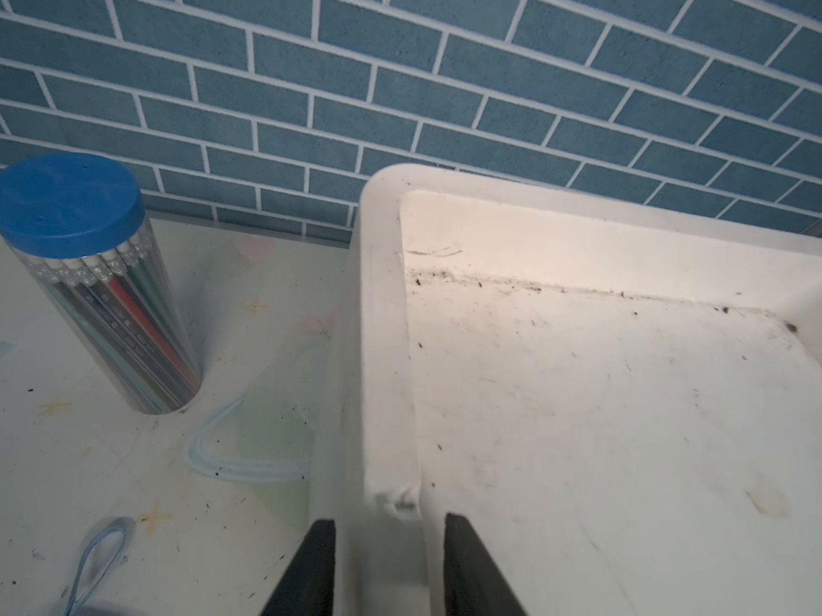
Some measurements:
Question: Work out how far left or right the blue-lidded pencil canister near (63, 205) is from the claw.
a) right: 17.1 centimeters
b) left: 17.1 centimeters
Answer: b)

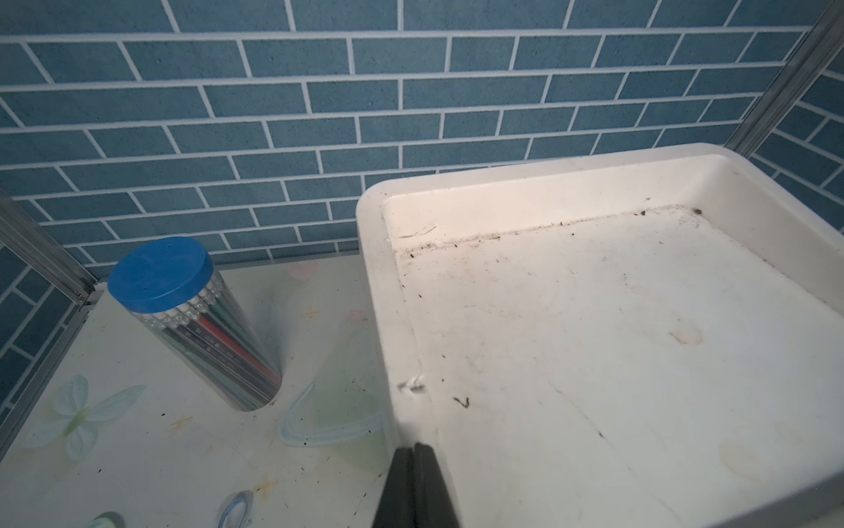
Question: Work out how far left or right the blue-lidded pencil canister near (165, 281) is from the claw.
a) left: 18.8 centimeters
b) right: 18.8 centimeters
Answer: a)

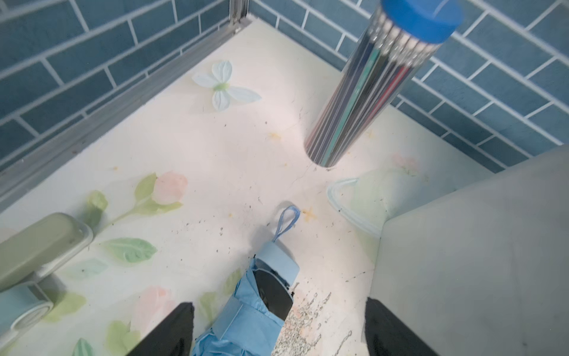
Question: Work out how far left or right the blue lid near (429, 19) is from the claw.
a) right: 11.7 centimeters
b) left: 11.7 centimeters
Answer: a)

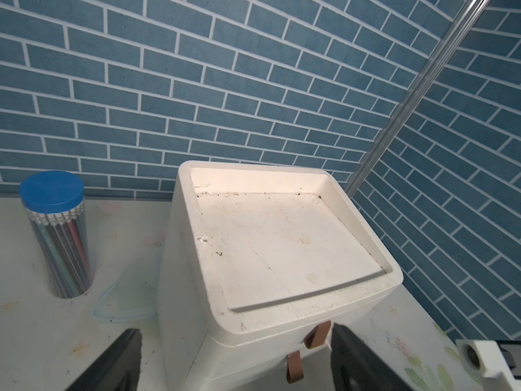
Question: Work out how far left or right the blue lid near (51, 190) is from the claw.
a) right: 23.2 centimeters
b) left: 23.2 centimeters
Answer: b)

